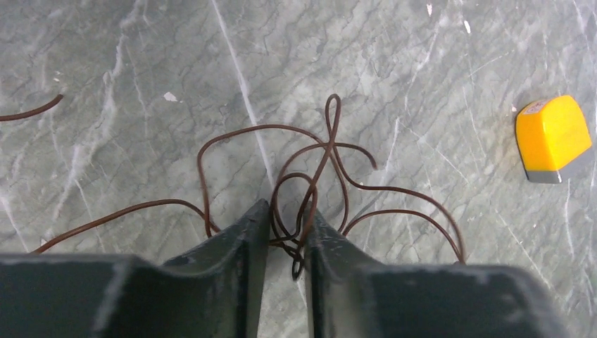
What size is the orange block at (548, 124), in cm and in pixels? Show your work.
True size ≈ 4.8 cm
Edges: (542, 100), (561, 169)
Size in the image = √((561 − 542)² + (169 − 100)²) = 72 px
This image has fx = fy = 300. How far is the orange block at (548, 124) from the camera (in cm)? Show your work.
Depth = focal length × true size / size in the image = 300 × 4.8 / 72 = 20.0 cm
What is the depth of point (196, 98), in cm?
14.1
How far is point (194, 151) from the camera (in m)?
0.14
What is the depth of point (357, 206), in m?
0.17
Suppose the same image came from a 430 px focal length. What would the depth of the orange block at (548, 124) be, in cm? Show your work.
Depth = focal length × true size / size in the image = 430 × 4.8 / 72 = 28.7 cm
